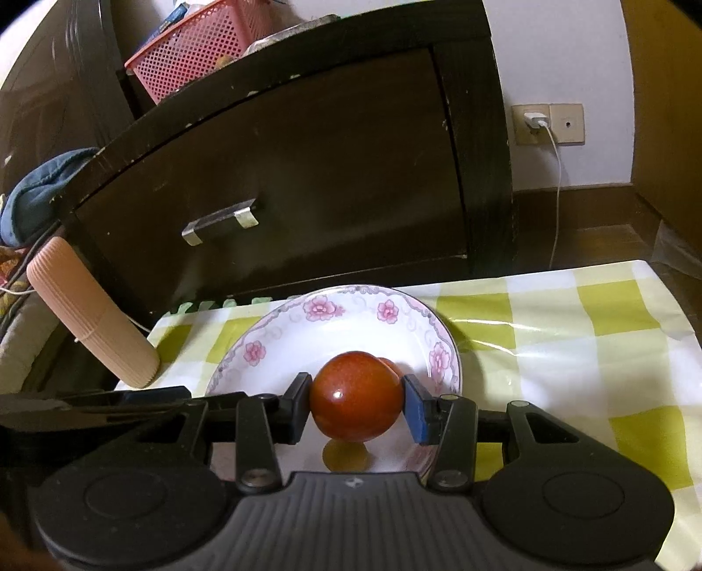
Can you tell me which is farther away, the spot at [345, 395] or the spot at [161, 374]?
The spot at [161, 374]
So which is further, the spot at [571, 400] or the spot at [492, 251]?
The spot at [492, 251]
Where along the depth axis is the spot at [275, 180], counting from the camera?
276 mm
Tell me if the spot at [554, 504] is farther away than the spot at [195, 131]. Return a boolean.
False
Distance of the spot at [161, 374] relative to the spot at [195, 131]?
256 mm
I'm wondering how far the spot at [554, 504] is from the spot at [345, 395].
88 mm
